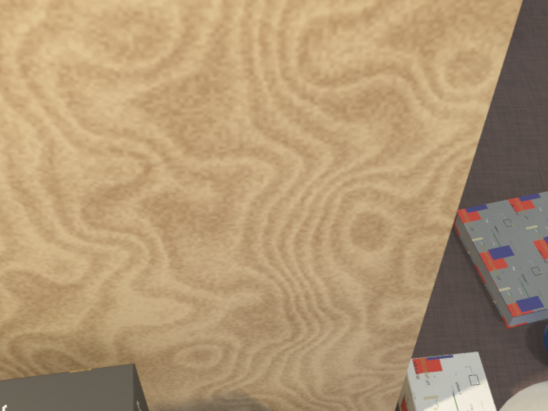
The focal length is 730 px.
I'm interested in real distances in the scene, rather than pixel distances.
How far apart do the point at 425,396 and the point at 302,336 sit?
0.167 meters

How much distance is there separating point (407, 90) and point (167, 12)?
90mm

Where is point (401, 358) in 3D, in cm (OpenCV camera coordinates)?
(7.5, 8.9, 42.3)

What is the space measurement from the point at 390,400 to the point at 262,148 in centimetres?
25.3

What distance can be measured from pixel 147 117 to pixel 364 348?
20.9 centimetres

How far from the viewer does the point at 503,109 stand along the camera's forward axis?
777mm

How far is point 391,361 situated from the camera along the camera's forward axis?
0.425 meters

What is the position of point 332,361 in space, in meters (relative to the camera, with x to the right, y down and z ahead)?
(0.034, 0.090, 0.418)

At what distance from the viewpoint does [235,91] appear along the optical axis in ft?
0.836

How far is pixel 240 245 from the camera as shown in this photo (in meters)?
0.324

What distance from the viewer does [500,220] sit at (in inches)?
25.76

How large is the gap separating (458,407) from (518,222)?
0.698ft

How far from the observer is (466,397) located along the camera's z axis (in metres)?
0.514

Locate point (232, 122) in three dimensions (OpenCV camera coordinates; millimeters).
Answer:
(-15, -30, 266)

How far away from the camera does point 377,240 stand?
33.0 cm

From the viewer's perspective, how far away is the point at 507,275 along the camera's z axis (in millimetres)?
616

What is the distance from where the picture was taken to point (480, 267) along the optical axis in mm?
638
